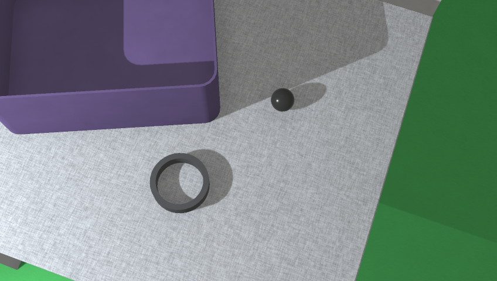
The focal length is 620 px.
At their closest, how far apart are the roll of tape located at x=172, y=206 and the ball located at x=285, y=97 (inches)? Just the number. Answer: 6.0
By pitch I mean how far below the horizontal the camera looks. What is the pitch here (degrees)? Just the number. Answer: 71
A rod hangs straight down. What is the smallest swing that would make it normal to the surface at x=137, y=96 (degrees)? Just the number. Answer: 90
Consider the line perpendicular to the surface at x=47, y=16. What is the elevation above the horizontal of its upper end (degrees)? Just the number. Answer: 90
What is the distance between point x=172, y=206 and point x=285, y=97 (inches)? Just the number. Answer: 10.1
